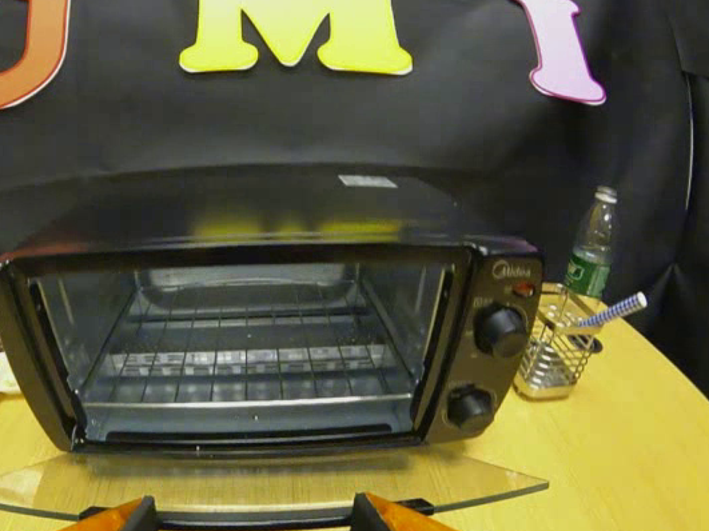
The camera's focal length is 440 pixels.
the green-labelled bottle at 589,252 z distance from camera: 0.459 m
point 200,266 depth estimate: 0.202 m
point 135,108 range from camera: 0.505 m
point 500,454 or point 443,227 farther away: point 500,454
